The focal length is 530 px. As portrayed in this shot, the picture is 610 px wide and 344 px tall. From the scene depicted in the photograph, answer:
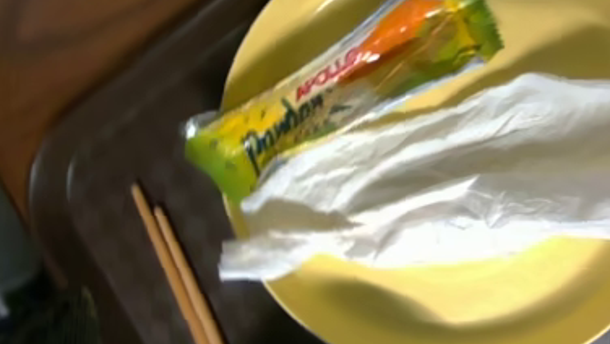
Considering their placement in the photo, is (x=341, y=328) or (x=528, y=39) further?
(x=341, y=328)

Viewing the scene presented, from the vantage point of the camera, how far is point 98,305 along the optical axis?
0.986ft

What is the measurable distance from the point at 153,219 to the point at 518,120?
182 mm

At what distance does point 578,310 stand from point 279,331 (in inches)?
5.40

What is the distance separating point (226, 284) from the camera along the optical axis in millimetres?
271

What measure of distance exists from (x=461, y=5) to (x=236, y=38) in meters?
0.10

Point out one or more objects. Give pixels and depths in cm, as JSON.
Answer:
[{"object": "green-and-orange snack wrapper", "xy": [346, 81], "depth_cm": 21.7}, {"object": "round yellow plate", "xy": [484, 315], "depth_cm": 22.8}]

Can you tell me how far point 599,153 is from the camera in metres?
0.18

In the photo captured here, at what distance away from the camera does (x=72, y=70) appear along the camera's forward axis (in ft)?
0.93

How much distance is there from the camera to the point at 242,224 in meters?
0.24

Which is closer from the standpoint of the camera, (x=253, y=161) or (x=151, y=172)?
(x=253, y=161)

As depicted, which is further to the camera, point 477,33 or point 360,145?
point 360,145

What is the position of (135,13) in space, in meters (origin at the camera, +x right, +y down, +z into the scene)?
(-0.084, -0.079, 0.266)

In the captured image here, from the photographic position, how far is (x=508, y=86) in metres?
0.20

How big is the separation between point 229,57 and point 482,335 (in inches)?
6.66

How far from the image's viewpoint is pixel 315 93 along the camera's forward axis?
218 mm

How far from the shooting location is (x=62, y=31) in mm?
283

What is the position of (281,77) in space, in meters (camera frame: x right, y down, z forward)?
(-0.010, -0.041, 0.228)
